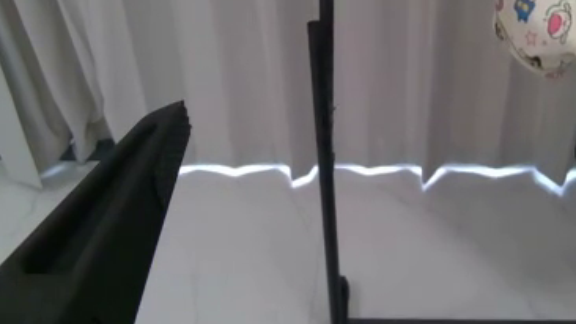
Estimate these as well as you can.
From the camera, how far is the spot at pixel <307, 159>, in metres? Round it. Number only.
1.67
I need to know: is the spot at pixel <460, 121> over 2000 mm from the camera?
no
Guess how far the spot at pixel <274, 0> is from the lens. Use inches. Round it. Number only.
54
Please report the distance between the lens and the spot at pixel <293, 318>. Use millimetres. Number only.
1225
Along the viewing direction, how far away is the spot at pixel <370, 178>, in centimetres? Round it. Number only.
161
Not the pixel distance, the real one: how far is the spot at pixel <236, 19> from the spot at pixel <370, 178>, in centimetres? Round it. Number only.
63
